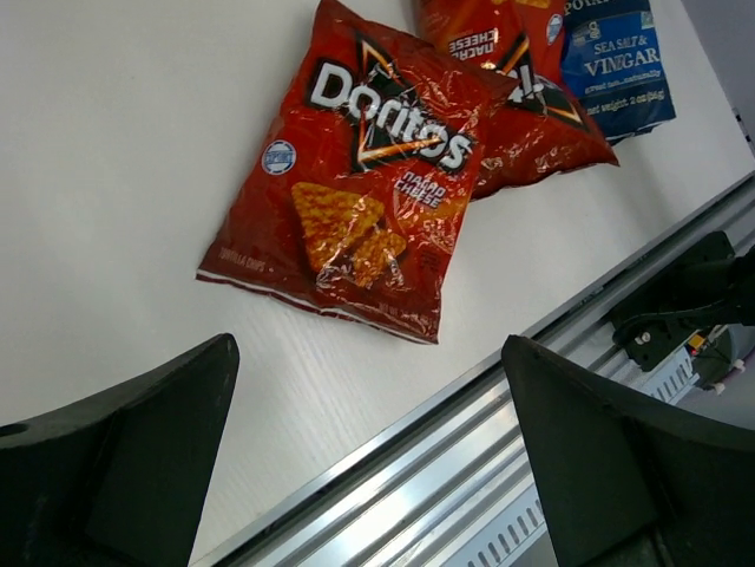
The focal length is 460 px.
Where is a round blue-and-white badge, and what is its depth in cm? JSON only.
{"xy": [278, 158], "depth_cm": 30.9}
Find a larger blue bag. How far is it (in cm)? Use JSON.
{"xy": [611, 67], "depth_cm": 44.1}
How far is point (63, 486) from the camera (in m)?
0.066
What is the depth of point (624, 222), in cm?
46.4
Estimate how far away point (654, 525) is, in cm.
7.2
